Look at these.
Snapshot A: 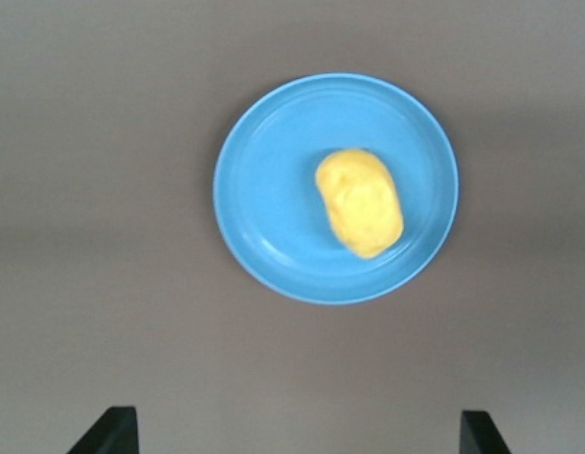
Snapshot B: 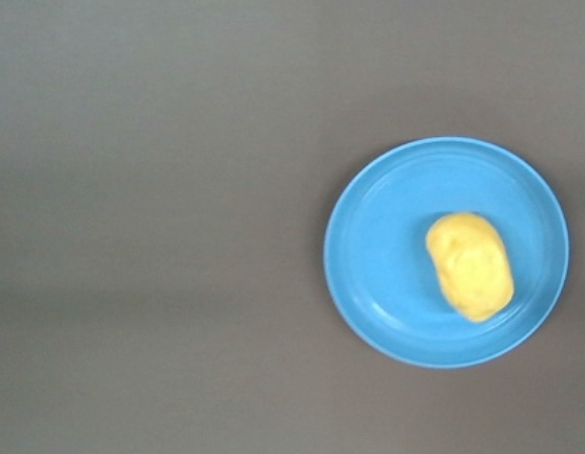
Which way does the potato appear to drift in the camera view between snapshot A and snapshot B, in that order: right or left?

right

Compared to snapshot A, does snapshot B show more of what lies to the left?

yes

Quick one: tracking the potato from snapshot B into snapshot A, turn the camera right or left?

left

